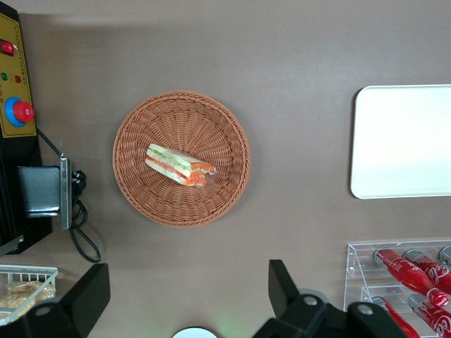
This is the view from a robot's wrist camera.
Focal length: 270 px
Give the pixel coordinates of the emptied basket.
not found
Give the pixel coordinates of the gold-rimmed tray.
no gold-rimmed tray in view
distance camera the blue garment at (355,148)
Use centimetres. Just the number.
not in view
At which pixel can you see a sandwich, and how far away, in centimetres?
(177,165), 52.0 centimetres
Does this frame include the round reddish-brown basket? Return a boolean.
true
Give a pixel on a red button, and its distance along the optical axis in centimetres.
(20,112), 53.7 centimetres
